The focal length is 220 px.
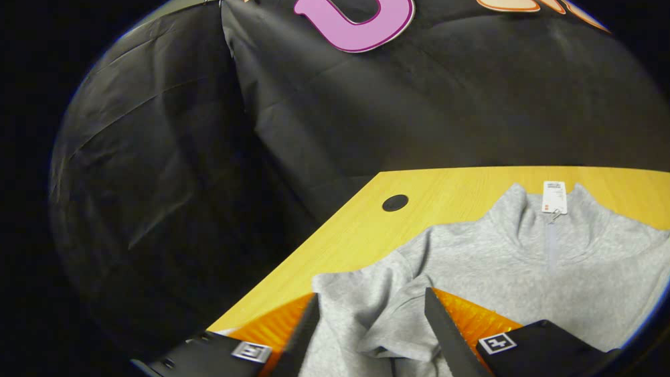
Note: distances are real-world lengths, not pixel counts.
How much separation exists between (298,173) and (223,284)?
640 mm

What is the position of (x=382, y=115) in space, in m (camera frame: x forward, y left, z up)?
(0.456, -0.102, 0.190)

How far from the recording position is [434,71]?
1.035ft

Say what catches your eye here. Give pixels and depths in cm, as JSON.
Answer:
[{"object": "grey sweatshirt", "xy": [475, 255], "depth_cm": 19.2}, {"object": "wooden table", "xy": [470, 195], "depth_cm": 31.2}]

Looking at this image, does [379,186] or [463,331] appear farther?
[379,186]

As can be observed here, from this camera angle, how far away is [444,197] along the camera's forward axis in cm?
34.7

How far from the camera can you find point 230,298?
2.445 feet

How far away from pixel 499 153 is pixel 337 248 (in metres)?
0.39

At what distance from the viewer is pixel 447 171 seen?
0.42 m

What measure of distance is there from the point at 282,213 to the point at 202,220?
376 mm

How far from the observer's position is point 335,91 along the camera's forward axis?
483mm

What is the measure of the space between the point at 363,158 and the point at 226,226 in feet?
2.28

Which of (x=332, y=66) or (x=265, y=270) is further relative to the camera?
(x=265, y=270)

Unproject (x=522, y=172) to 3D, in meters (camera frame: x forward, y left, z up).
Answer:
(0.287, -0.345, 0.042)

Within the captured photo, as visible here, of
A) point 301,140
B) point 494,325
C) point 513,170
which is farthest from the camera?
point 301,140

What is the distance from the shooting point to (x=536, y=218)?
17.0 centimetres

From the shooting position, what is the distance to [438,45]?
27.1 centimetres

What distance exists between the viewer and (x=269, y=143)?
0.72m
